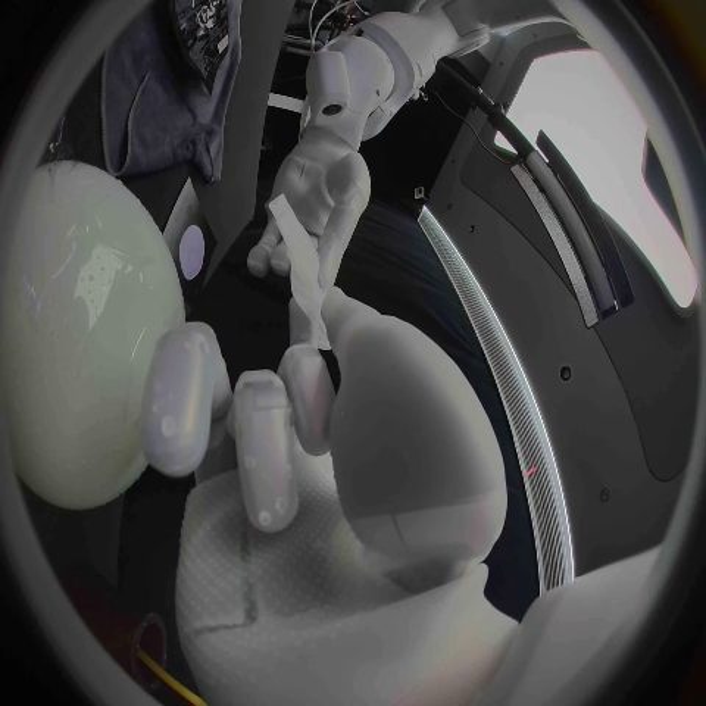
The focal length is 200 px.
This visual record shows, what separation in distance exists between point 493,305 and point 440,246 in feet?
3.11

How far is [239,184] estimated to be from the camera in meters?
0.39

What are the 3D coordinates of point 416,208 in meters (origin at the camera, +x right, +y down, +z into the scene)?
(0.958, -1.612, 2.354)

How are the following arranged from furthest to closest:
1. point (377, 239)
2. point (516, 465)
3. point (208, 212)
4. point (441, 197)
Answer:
1. point (441, 197)
2. point (377, 239)
3. point (516, 465)
4. point (208, 212)

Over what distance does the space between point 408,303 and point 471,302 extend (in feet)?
2.47

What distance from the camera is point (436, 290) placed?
1.54m

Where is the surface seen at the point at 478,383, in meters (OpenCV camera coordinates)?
(0.898, 0.162, 1.175)

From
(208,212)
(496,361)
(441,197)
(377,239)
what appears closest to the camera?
(208,212)

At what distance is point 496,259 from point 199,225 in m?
1.86

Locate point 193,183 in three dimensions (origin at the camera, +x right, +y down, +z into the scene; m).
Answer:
(-0.261, -0.231, 0.224)

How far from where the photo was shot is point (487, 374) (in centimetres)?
126.8

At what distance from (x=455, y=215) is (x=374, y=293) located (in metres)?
1.49

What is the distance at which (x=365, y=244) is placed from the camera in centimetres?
143.1

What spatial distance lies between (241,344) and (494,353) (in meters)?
1.63

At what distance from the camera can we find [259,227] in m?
1.09

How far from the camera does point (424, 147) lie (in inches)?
72.80

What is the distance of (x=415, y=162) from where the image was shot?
1.97 meters

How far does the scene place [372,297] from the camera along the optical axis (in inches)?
44.71

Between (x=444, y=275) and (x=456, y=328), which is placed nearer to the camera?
(x=456, y=328)

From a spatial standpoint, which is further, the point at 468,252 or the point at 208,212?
the point at 468,252

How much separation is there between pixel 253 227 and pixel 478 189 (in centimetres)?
203.1

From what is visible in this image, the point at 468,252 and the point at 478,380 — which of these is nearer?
the point at 478,380

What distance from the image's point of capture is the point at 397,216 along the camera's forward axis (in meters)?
2.17
